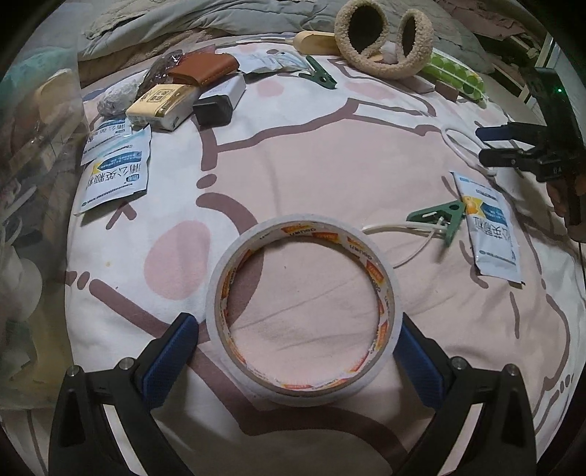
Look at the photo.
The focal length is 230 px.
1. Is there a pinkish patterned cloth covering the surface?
Yes, there is.
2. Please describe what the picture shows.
The picture shows a robotic gripper around a roll of white tape on a patterned cloth, with packets, green clips, a brown leather item and other small objects scattered nearby, and part of another gripper at the right.
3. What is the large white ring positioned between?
The large white ring is between the two blue-padded gripper fingers.
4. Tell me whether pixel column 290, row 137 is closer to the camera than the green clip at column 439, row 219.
No.
